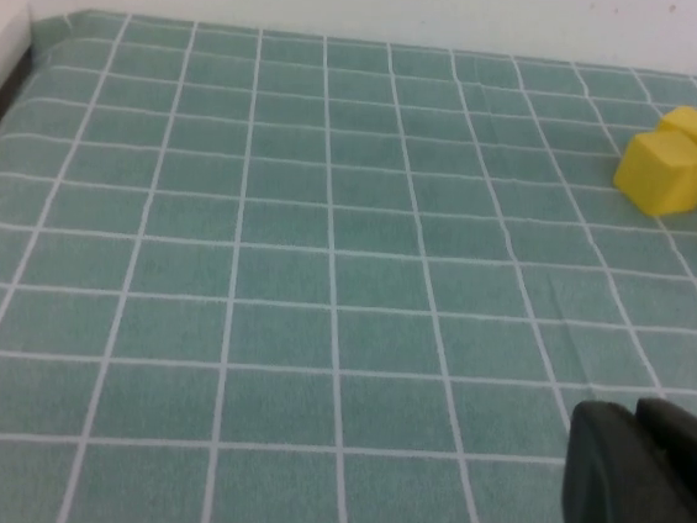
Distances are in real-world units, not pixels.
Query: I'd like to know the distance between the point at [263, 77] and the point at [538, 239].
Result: around 0.224 metres
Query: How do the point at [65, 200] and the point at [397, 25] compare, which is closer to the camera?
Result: the point at [65, 200]
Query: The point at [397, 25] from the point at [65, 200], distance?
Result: around 0.305 metres
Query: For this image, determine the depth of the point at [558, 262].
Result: around 0.397 metres
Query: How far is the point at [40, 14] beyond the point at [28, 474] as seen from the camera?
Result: around 0.299 metres
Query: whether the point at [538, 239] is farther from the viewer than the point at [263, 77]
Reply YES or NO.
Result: NO
